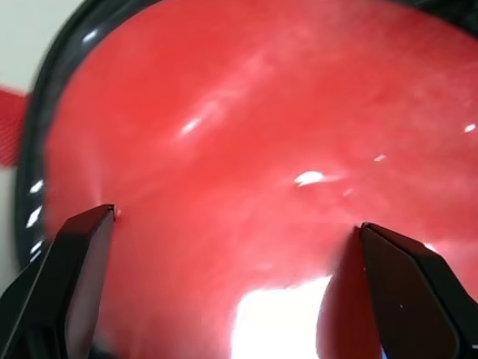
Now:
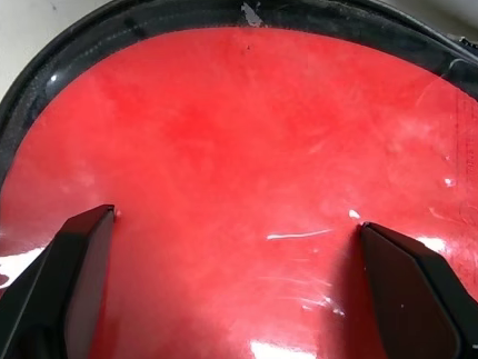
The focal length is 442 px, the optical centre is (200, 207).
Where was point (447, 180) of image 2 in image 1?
[463, 125]
